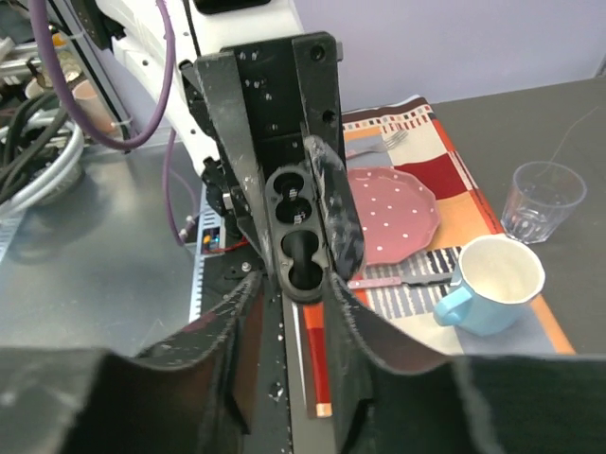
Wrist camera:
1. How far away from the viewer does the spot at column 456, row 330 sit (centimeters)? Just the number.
46
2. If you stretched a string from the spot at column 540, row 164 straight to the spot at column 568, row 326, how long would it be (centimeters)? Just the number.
21
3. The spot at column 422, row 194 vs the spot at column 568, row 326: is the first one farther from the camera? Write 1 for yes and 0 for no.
1
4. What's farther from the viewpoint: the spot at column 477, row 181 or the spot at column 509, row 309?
spot at column 477, row 181
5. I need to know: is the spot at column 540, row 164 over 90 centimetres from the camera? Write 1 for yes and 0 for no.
0
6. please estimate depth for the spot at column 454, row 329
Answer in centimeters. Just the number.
46
